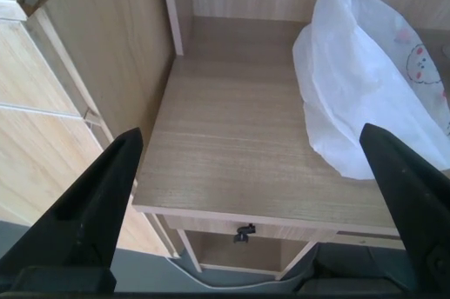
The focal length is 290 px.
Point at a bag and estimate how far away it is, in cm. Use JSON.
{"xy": [367, 73], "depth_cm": 37.8}
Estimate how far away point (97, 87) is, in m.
0.353
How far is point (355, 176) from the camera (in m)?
0.409
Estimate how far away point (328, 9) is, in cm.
43.1
